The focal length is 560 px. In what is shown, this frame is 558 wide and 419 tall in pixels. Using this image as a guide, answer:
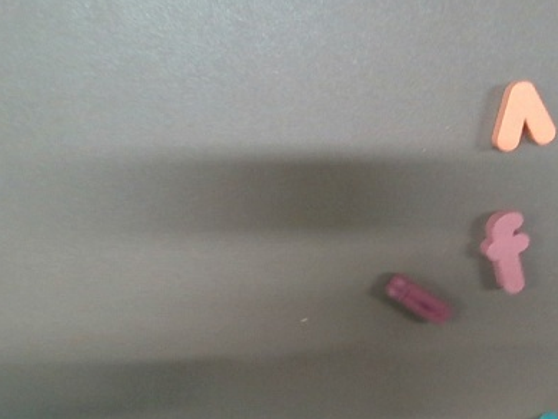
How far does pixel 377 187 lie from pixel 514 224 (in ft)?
0.180

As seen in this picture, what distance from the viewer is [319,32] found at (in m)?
0.199

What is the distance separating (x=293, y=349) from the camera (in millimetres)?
223

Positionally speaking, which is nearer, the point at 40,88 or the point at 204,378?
the point at 40,88

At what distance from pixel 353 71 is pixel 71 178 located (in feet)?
0.358

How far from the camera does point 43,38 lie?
7.85 inches

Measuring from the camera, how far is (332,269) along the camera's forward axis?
0.711 ft

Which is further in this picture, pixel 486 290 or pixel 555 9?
pixel 486 290

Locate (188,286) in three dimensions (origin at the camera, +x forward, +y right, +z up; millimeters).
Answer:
(218, -34, -30)

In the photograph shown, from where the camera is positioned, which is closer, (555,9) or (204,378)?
(555,9)

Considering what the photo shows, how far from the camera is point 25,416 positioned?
0.228 metres

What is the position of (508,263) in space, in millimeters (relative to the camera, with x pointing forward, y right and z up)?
(209, 90, -21)

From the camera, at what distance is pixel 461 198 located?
212mm

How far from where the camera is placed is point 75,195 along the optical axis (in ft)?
0.690

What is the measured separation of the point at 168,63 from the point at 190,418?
14.0cm

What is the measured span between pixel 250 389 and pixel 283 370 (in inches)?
0.62

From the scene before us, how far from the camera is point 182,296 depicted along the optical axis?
219 mm

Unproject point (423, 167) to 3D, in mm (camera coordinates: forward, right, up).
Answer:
(209, 55, 16)

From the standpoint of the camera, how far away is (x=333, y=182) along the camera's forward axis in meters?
0.210

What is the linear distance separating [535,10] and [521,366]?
143 millimetres

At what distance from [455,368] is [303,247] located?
3.32 inches
